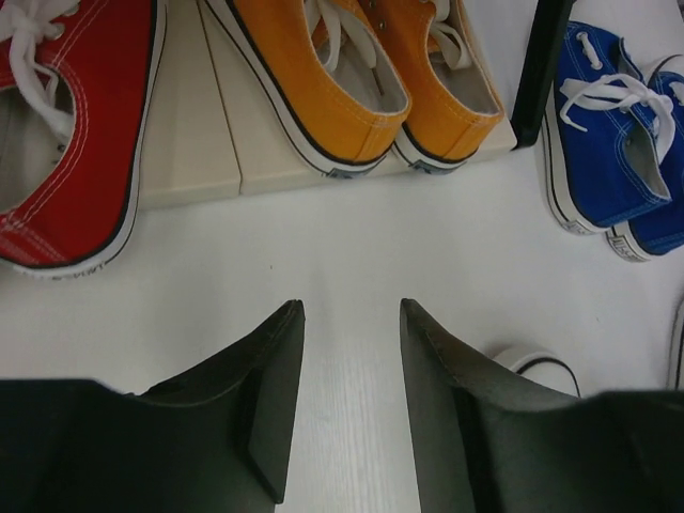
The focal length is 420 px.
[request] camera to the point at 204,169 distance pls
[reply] About 251 mm
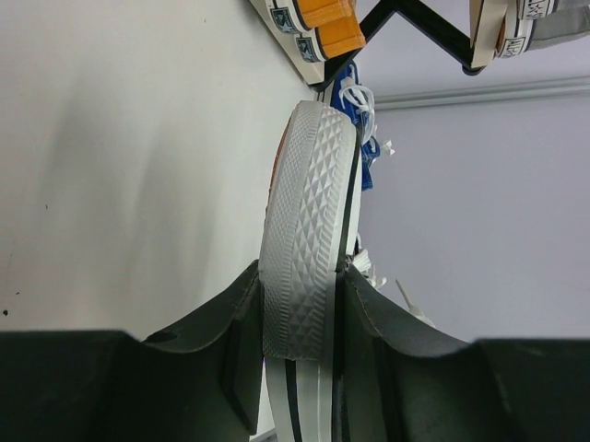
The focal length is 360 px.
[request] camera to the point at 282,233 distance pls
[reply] About 118 mm
